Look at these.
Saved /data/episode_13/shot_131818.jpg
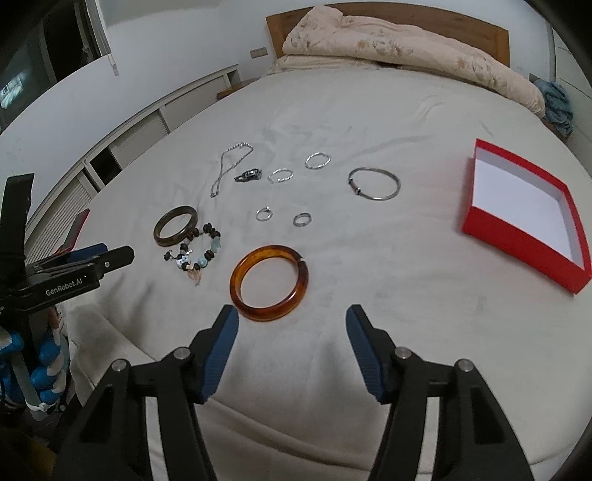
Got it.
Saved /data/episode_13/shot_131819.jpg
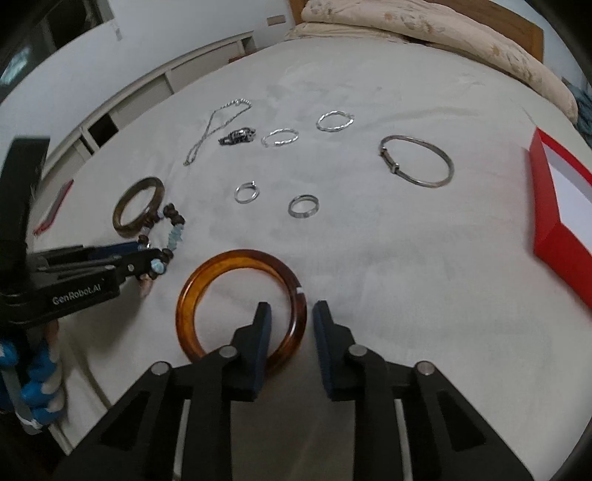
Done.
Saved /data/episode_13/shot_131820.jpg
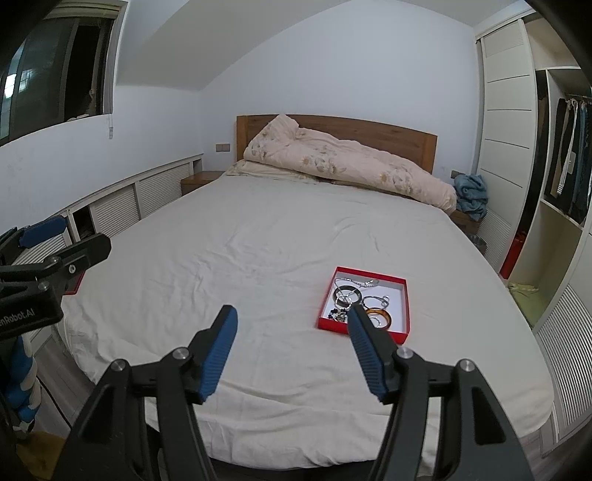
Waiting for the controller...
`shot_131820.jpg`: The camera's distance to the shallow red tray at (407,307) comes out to 483mm.
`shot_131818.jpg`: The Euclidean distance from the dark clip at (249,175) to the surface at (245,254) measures 149mm.
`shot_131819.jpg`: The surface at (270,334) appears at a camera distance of 102mm.
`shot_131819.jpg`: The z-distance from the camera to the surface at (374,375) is 63mm.
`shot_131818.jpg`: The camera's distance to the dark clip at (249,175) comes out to 328mm.
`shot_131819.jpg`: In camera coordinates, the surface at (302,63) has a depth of 415mm.
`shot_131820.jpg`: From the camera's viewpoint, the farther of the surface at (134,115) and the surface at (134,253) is the surface at (134,115).
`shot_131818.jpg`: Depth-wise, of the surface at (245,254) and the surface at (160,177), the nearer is the surface at (245,254).
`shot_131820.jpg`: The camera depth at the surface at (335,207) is 1156mm.
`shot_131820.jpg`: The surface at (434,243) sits 868mm from the camera.
